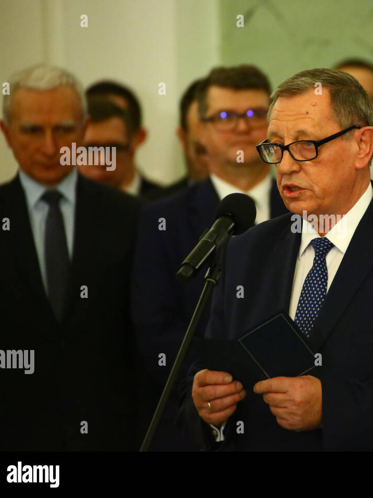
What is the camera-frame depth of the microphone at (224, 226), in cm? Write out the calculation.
Opposite edges: (176, 274), (256, 208)
Actual size across the line of sight ≈ 28.1 cm
Size in pixels = sqrt((256 - 176)^2 + (274 - 208)^2) = 104 px
Focal length ≈ 1600 px
Distance = focal length * actual size / size in pixels = 1600 * 28.1 / 104 = 432.3 cm
